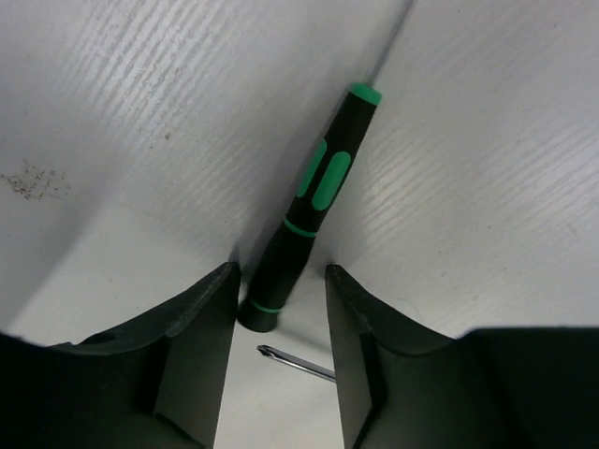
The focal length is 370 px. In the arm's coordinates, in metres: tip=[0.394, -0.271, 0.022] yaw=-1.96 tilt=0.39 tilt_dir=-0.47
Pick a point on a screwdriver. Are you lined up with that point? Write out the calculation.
Screwdriver: pixel (284, 261)
Where the gripper would land: (282, 271)
Error right in the picture ≈ 0.000 m
Error up in the picture ≈ 0.010 m
Picture right, in the arm's axes = (cos(yaw), sin(yaw)) = (cos(-1.96), sin(-1.96)) = (-0.379, -0.925)
Picture up, in the arm's axes = (-sin(yaw), cos(yaw)) = (0.925, -0.379)
Move = error right · picture right + error up · picture up = 0.000 · (-0.379, -0.925) + 0.010 · (0.925, -0.379) = (0.009, -0.004) m
New position = tip + move = (0.394, -0.271) + (0.009, -0.004) = (0.403, -0.275) m
Distance to move = √(0.009² + (-0.004)²) = 0.010 m
Lined up (within 0.02 m)? 0.010 < 0.02, so yes
